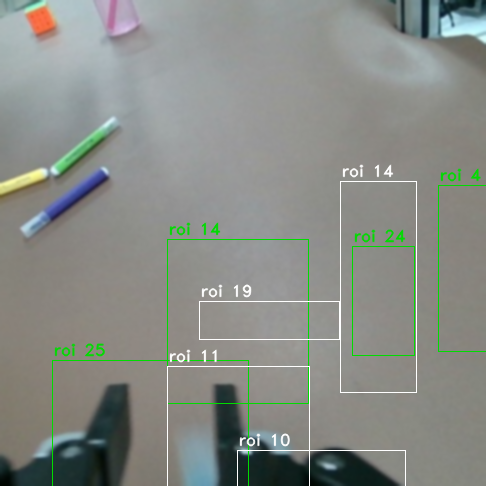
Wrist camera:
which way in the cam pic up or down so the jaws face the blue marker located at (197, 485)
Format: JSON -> {"estimate": "down"}
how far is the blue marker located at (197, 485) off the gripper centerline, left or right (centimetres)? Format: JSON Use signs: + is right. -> {"right_cm": 1.0}
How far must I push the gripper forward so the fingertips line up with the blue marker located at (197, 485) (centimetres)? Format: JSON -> {"estimate_cm": 13.3}
